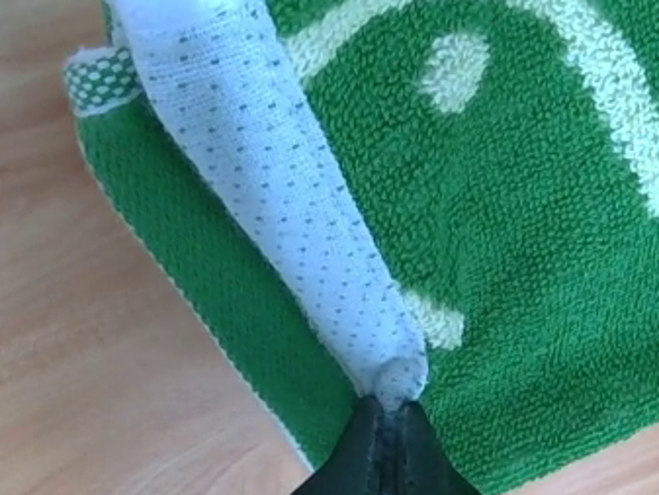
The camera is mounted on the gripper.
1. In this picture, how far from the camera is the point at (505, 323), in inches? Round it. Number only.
6
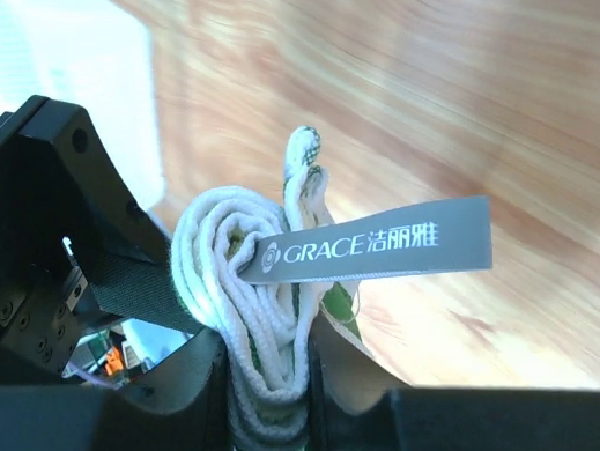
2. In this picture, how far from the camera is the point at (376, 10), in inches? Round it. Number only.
8
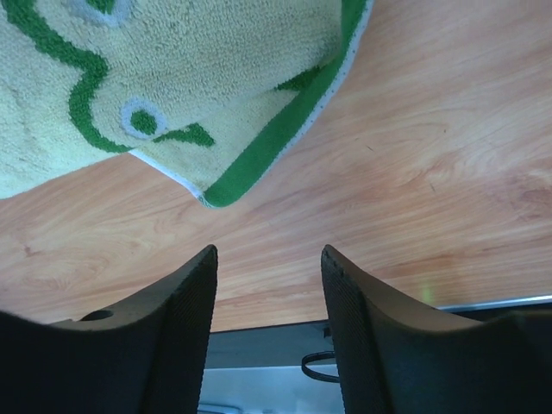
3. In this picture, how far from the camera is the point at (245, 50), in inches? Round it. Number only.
4
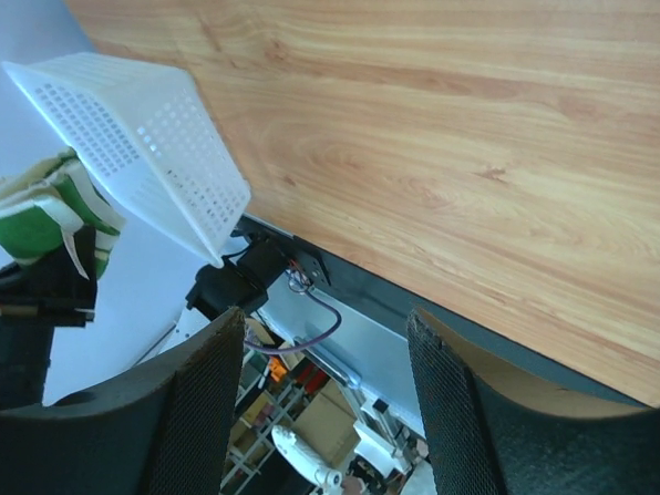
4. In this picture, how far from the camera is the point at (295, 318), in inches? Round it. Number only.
38
